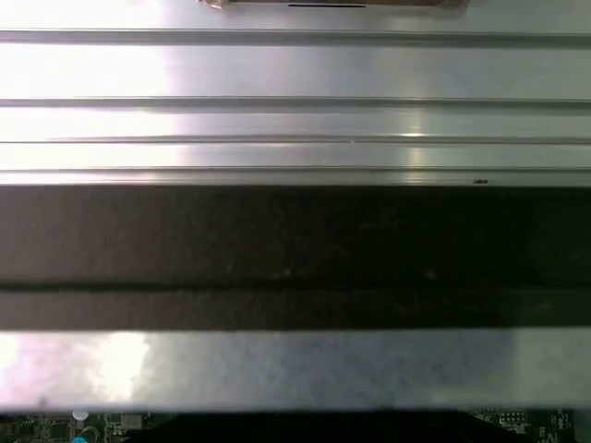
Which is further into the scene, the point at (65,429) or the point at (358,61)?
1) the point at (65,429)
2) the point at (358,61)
2
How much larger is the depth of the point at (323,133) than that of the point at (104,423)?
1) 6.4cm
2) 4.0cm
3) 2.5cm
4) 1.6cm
2
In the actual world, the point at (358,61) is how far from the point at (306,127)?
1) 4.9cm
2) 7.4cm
1
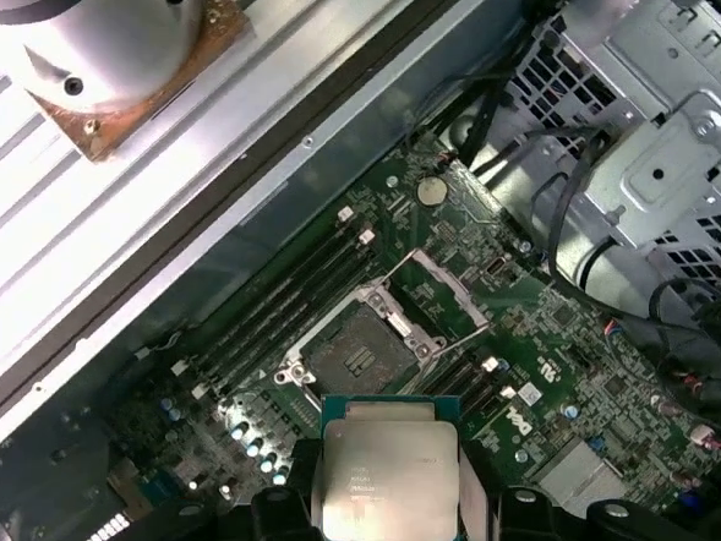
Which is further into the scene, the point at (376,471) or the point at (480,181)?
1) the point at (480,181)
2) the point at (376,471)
1
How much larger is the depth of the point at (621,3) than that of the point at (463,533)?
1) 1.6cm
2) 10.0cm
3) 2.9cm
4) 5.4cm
2
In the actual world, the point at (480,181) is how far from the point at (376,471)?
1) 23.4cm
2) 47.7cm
1
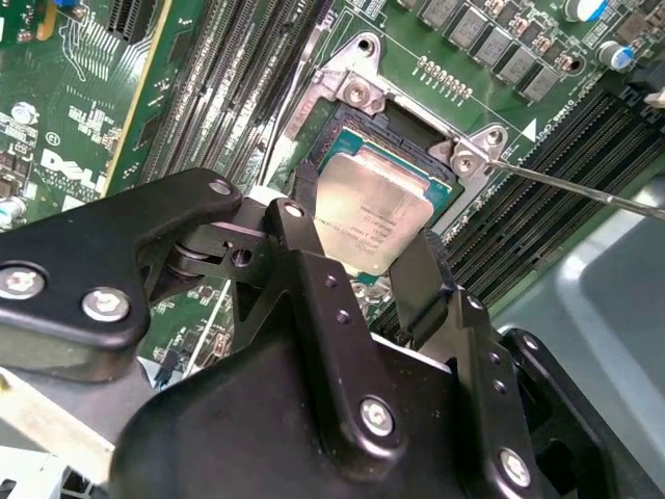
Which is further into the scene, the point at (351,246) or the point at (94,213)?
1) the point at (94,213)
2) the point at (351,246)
2
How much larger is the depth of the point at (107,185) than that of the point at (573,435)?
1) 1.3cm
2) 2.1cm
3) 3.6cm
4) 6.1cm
3
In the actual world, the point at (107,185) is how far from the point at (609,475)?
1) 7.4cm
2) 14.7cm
2
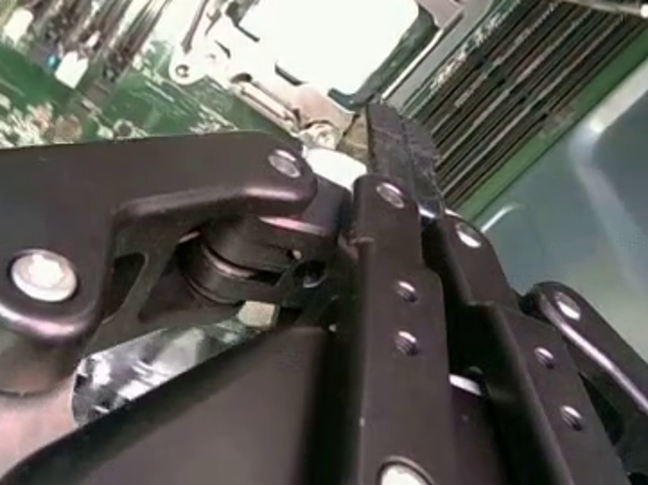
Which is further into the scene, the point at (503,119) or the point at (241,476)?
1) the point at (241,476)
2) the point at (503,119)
2
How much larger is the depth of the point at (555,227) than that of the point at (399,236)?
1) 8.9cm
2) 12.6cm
2
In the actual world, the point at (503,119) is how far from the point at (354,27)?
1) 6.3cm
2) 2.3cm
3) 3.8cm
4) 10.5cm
1
